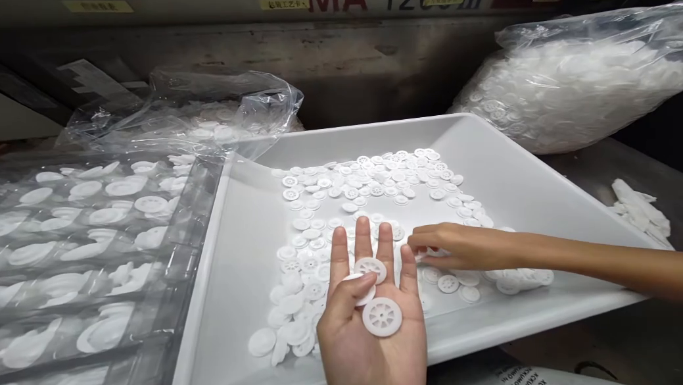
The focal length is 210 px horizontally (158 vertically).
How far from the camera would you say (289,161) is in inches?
17.12

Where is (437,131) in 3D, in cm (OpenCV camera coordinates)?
(20.0, -16.7, 41.0)

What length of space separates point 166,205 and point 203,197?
38 millimetres

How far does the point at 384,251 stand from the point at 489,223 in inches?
9.66

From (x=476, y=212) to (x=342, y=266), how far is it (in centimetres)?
27.4

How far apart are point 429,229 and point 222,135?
14.96 inches

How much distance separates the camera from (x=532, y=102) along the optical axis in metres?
0.302

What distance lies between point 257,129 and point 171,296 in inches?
12.54

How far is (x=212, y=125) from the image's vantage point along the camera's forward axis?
1.210 ft

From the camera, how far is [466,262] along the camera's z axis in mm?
221

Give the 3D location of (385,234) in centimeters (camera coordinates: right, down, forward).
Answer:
(3.9, 4.9, 18.6)

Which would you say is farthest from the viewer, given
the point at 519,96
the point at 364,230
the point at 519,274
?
the point at 519,96

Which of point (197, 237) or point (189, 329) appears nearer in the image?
point (189, 329)

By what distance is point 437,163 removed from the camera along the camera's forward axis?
42.0 centimetres

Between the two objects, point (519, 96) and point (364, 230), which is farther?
point (519, 96)

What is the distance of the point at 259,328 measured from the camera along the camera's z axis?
24.4cm

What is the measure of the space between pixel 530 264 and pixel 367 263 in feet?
0.522

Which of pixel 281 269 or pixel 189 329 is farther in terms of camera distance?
pixel 281 269

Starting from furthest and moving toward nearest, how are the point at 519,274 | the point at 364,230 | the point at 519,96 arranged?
the point at 519,96 → the point at 519,274 → the point at 364,230

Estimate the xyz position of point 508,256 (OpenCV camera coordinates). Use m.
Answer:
(0.165, 0.084, 0.196)

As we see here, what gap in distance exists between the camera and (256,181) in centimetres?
37.1

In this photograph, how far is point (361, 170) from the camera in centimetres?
42.3

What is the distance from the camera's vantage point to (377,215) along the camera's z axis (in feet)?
1.175
